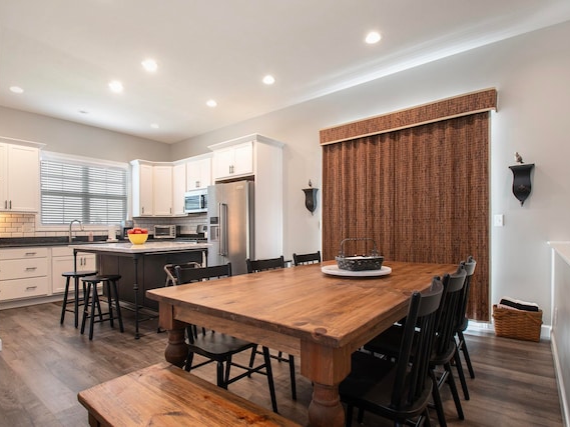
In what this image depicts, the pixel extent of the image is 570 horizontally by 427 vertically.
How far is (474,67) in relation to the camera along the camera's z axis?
3411mm

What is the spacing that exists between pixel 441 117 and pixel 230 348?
10.4ft

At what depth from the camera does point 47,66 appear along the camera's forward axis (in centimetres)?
373

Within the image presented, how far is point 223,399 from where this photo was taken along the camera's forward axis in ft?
3.92

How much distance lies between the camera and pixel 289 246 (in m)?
4.98

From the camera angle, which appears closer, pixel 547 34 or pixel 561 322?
pixel 561 322

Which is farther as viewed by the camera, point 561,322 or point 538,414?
point 561,322

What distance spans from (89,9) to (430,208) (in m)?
3.83

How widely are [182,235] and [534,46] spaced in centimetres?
617

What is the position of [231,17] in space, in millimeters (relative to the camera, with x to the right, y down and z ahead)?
(-491, -1806, 2935)

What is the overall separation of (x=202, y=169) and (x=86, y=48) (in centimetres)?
288

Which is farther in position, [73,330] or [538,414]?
[73,330]

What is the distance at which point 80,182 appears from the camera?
5.84 meters

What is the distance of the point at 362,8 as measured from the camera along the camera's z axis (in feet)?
9.34

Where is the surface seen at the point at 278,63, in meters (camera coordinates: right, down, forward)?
(-0.07, -1.78, 3.79)

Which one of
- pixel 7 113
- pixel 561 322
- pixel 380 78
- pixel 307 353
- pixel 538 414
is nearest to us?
pixel 307 353

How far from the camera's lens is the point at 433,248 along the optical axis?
140 inches

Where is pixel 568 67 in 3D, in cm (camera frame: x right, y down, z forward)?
(260, -134, 300)

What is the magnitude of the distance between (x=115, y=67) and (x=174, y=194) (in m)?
3.12

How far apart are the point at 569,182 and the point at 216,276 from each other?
10.5ft

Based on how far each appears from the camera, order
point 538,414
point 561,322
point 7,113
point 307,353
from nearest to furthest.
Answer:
point 307,353 → point 538,414 → point 561,322 → point 7,113

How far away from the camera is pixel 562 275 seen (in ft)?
7.38

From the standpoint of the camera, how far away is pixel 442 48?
3.49 metres
